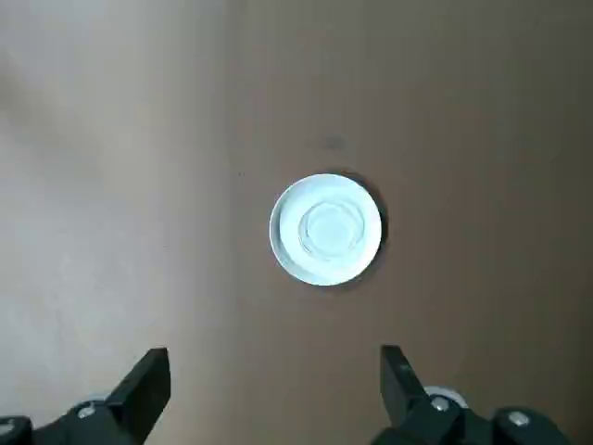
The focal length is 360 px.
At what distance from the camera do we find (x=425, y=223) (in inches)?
24.00

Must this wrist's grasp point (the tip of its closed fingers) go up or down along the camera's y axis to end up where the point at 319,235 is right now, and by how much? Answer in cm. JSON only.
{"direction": "up", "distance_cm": 3.5}

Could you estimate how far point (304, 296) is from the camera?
0.620 meters

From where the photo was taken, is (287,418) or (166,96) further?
(287,418)

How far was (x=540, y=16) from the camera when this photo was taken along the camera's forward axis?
22.64 inches

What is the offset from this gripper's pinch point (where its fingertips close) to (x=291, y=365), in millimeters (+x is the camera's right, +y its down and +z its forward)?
(-3, 196, 477)

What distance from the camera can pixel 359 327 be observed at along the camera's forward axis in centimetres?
62.8

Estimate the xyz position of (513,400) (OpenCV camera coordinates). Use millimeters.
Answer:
(389, 317, 640)

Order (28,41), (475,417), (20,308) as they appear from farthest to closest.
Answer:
(20,308), (28,41), (475,417)

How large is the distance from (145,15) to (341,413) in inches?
29.56

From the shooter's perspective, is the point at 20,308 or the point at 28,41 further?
the point at 20,308

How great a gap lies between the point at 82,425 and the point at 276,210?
1.660 feet

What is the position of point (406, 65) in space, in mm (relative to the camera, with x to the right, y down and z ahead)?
(177, -258, 581)

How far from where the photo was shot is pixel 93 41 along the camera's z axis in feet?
1.869

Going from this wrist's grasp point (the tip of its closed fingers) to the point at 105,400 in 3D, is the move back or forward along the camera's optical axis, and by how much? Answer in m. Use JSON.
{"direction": "back", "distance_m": 0.048}

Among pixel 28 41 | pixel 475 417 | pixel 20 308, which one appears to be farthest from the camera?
pixel 20 308

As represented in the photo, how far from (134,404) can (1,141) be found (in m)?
0.669

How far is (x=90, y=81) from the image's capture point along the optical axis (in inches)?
22.67

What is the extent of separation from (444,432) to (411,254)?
555mm

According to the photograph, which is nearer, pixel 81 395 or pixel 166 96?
pixel 166 96

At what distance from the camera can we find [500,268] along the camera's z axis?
24.30 inches

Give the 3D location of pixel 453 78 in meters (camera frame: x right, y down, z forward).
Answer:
(0.255, -0.239, 0.584)

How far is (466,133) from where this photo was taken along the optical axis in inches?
23.37

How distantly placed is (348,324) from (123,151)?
0.480 metres

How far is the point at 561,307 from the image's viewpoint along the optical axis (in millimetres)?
622

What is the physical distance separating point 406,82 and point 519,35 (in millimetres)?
197

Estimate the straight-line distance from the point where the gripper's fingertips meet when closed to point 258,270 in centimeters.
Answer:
46.3
